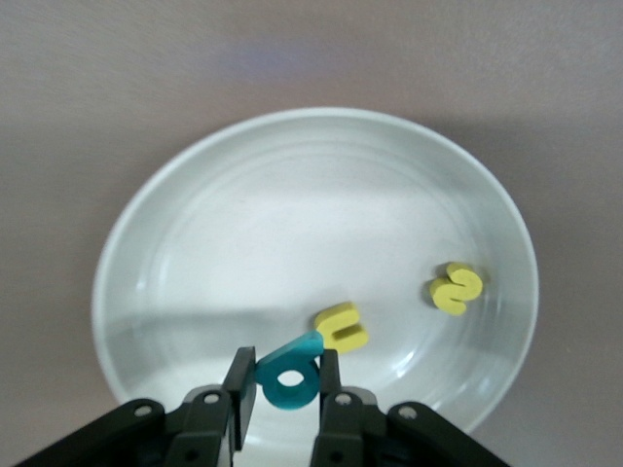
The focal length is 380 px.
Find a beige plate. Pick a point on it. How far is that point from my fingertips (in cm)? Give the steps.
Where the fingertips would meet: pixel (289, 372), depth ≈ 16.4 cm
Beige plate: pixel (291, 214), depth ≈ 17.3 cm
Forward = object depth - fingertip depth = 17.3 - 16.4 = 0.9 cm
Right of the fingertips ≈ 0.1 cm
Down from the fingertips ≈ -6.9 cm
Distance = sqrt(forward^2 + right^2 + down^2) = sqrt(0.9^2 + 0.1^2 + (-6.9)^2) = 7.0 cm
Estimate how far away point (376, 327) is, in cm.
19.7
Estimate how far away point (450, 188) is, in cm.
16.6
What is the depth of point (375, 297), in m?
0.191
